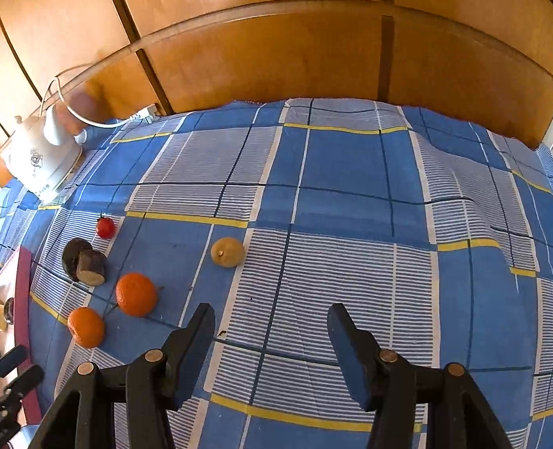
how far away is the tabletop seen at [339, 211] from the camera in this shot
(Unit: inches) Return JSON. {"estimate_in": 8.8}
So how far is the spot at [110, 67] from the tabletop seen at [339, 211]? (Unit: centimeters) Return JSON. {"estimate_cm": 48.0}
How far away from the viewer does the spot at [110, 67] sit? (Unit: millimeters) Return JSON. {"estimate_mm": 313}
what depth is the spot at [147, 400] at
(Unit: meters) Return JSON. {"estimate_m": 0.048}
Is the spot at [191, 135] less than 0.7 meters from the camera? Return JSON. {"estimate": true}
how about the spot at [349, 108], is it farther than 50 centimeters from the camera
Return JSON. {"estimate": false}
